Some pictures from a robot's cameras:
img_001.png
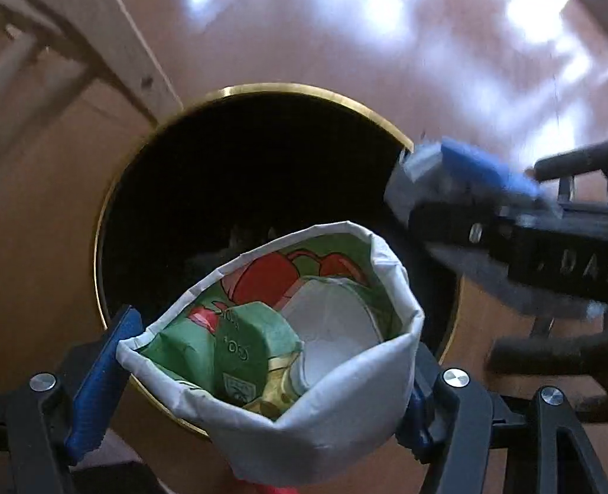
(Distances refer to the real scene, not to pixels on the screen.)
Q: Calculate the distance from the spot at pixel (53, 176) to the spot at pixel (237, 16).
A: 43.3 centimetres
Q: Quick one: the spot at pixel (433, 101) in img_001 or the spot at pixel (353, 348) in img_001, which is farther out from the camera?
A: The spot at pixel (433, 101) in img_001
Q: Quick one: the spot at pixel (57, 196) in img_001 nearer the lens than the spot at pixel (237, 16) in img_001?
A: Yep
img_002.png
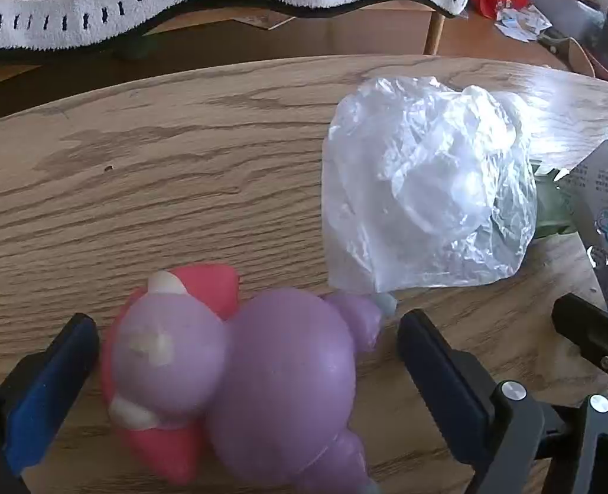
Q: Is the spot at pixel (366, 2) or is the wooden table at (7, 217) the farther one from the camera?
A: The spot at pixel (366, 2)
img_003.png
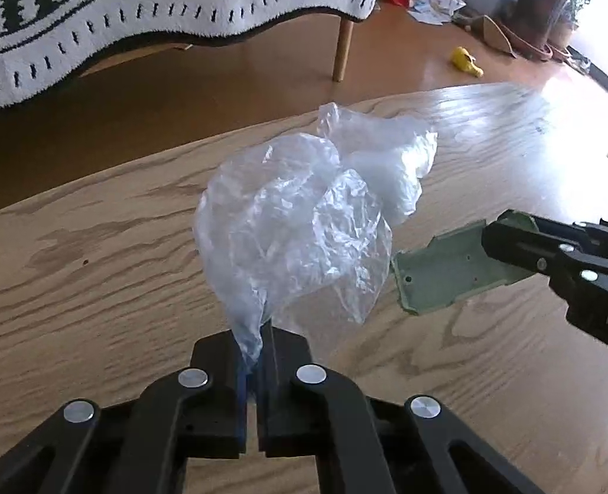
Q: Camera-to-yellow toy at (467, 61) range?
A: 134.0 centimetres
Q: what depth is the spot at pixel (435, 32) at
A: 162.0 centimetres
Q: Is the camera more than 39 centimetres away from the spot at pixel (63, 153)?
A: Yep
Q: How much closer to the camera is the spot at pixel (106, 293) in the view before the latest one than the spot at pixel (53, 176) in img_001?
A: 27.2 centimetres
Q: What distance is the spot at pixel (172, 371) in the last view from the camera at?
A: 17.7 centimetres
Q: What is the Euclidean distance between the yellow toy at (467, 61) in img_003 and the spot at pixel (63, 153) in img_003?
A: 158.7 centimetres
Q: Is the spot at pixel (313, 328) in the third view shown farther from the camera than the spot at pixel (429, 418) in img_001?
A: Yep
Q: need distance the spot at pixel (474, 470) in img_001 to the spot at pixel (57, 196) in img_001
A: 49.5 centimetres
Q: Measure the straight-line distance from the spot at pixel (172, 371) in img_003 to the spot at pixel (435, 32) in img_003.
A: 203.7 centimetres
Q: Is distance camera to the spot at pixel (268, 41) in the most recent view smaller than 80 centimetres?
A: Nope
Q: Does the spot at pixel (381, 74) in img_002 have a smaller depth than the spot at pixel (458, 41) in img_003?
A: Yep
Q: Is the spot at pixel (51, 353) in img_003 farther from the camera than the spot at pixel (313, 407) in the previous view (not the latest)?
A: Yep
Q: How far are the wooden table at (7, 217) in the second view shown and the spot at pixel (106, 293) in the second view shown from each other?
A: 7.1 centimetres
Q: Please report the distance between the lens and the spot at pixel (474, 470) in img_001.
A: 5.2 centimetres
